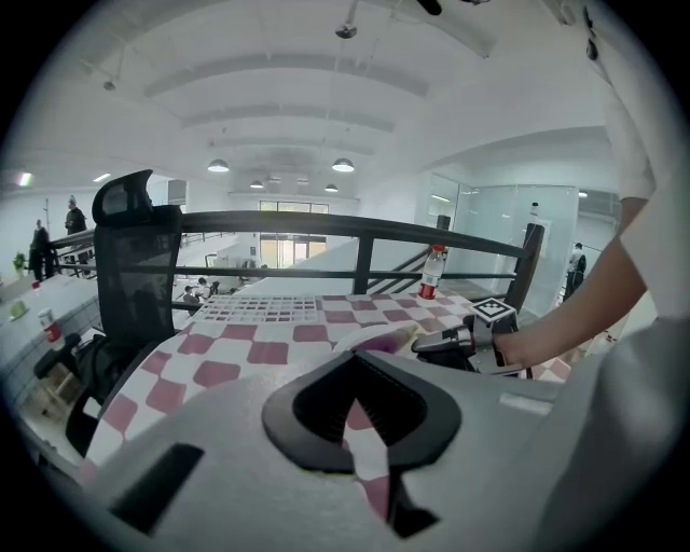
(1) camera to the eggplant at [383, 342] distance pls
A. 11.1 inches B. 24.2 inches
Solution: A
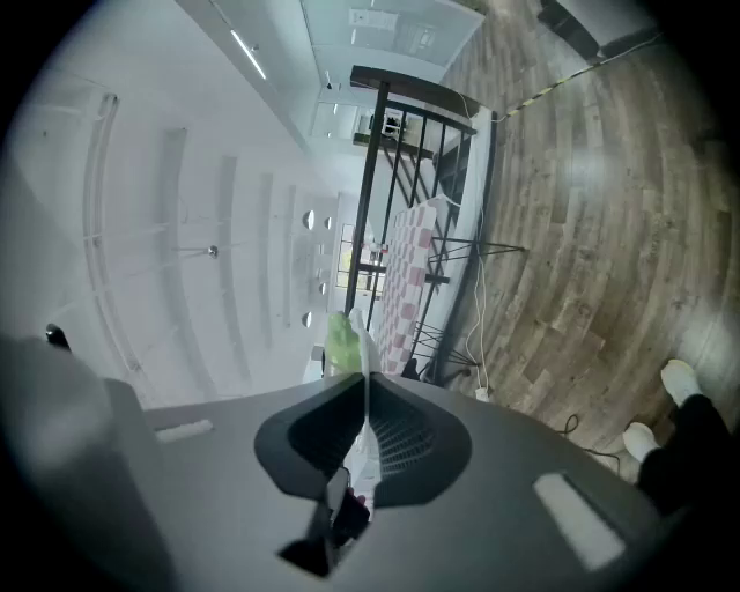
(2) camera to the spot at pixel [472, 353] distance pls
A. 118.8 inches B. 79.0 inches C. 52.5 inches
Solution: C
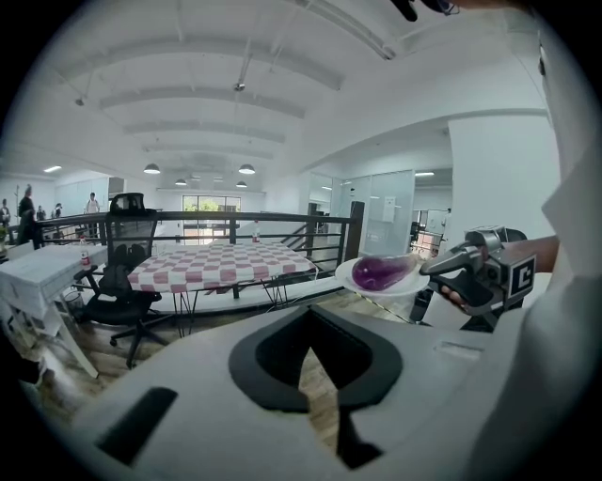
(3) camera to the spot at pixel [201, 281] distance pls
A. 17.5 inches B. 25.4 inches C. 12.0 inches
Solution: B
